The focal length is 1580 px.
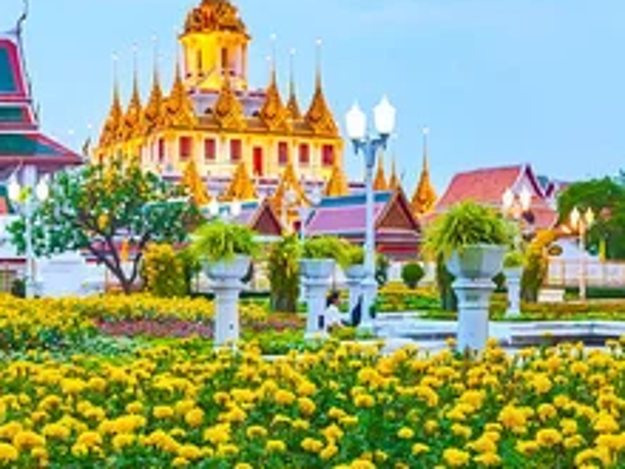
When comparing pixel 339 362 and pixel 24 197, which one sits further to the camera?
pixel 24 197

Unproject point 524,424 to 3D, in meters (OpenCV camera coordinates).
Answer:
(0.98, 0.88, 7.32)

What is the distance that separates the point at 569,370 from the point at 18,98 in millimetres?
49891

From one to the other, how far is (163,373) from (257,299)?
903 inches

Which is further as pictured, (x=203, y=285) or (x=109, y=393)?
(x=203, y=285)

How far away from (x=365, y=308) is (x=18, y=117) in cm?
3780

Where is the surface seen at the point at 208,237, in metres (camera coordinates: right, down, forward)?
(-1.17, 0.03, 17.91)

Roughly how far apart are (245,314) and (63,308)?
3.67 m

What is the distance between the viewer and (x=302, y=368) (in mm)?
9248

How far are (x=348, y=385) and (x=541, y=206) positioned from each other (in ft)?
208

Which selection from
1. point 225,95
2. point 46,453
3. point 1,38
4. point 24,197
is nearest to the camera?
point 46,453

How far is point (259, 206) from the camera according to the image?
50437mm

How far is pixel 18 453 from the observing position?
6.43 metres

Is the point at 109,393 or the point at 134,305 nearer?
the point at 109,393

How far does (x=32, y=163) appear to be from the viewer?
182 ft

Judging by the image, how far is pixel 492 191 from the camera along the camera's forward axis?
7197 centimetres

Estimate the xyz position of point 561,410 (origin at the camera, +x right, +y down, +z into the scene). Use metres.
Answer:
(1.29, 0.91, 8.17)

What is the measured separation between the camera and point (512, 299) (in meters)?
27.1

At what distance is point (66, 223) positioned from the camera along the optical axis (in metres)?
38.4

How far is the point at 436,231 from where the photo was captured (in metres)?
17.1

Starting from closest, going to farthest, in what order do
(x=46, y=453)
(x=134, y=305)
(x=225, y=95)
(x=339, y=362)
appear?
1. (x=46, y=453)
2. (x=339, y=362)
3. (x=134, y=305)
4. (x=225, y=95)

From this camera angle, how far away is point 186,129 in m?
77.2

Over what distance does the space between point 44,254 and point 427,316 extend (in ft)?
54.3
